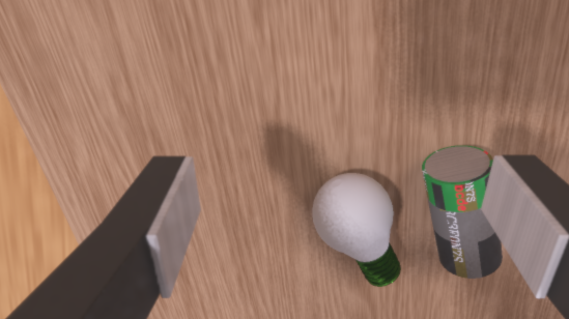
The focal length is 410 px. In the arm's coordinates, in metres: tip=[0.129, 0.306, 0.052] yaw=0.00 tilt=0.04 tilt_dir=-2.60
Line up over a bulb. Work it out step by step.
Bulb: pixel (359, 224)
Where the gripper would land: (333, 92)
Error right in the picture ≈ 0.010 m
Error up in the picture ≈ -0.040 m
Picture right, in the arm's axes = (cos(yaw), sin(yaw)) = (cos(0.00), sin(0.00)) = (1.000, 0.000)
Picture up, in the arm's axes = (-sin(yaw), cos(yaw)) = (0.000, 1.000)
Move = error right * picture right + error up * picture up = 0.010 * (1.000, 0.000) + (-0.040) * (0.000, 1.000) = (0.010, -0.040) m
Target = tip + move = (0.129, 0.306) + (0.010, -0.040) = (0.139, 0.266) m
Distance to move = sqrt(0.010^2 + (-0.040)^2) = 0.041 m
Lined up to begin with (within 0.02 m)? 0.041 >= 0.02, so no
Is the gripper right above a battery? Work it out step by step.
Battery: pixel (461, 211)
Where the gripper would land: (333, 92)
Error right in the picture ≈ 0.048 m
Error up in the picture ≈ -0.037 m
Picture right, in the arm's axes = (cos(yaw), sin(yaw)) = (cos(0.00), sin(0.00)) = (1.000, 0.000)
Picture up, in the arm's axes = (-sin(yaw), cos(yaw)) = (0.000, 1.000)
Move = error right * picture right + error up * picture up = 0.048 * (1.000, 0.000) + (-0.037) * (0.000, 1.000) = (0.048, -0.037) m
Target = tip + move = (0.129, 0.306) + (0.048, -0.037) = (0.177, 0.269) m
Distance to move = sqrt(0.048^2 + (-0.037)^2) = 0.061 m
Lined up (within 0.02 m)? 0.061 >= 0.02, so no
